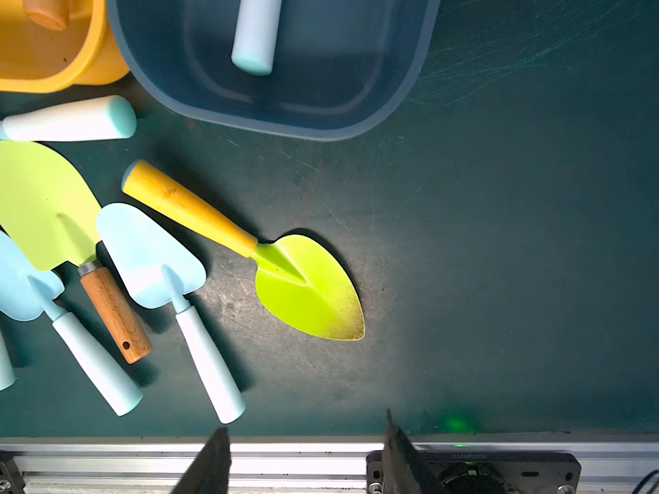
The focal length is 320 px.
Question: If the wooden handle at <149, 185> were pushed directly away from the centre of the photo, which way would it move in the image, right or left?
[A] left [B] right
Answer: [A]

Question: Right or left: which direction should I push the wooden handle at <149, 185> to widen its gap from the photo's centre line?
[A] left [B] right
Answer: [A]

